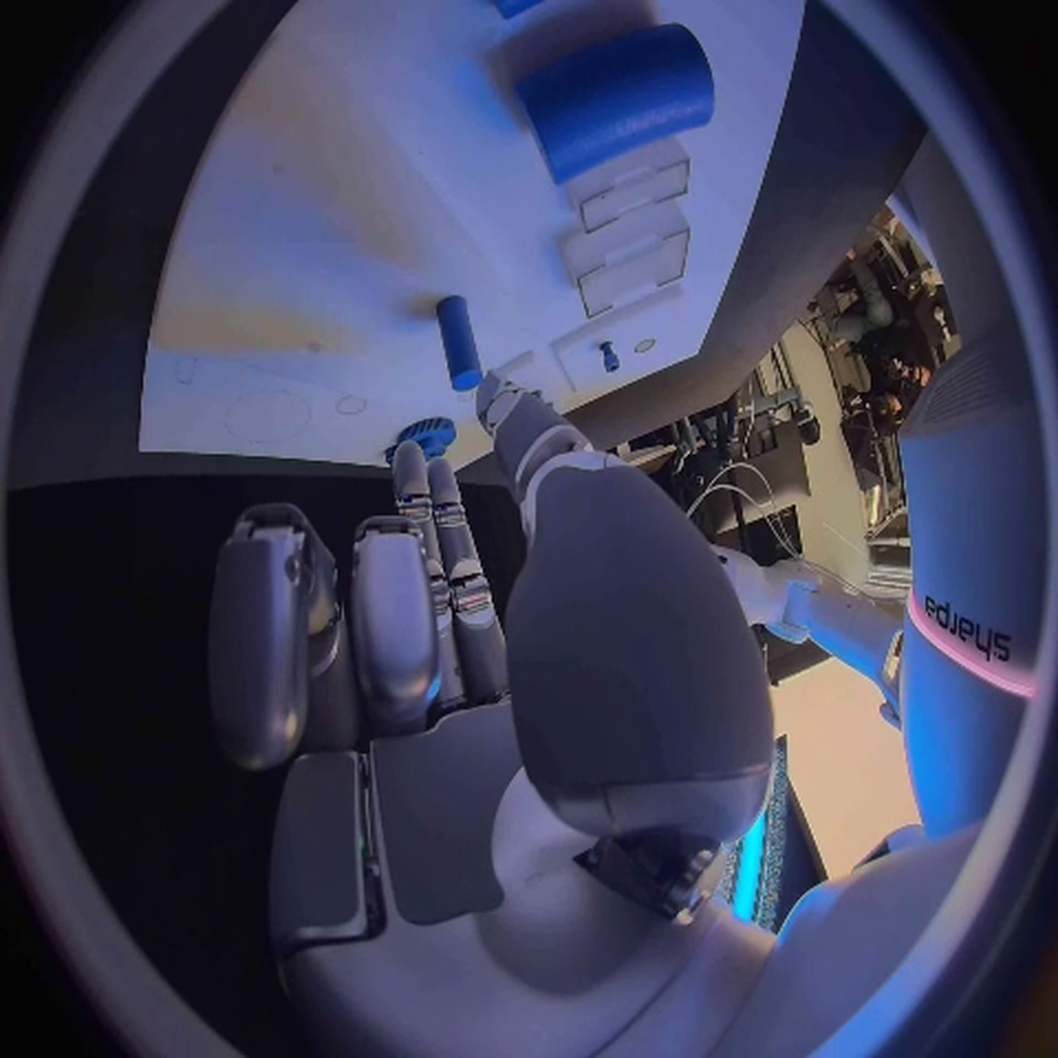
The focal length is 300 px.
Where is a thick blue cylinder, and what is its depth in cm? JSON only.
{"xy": [463, 369], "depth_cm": 12.8}
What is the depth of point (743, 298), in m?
0.214
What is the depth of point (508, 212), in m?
0.105
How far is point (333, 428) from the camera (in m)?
0.215
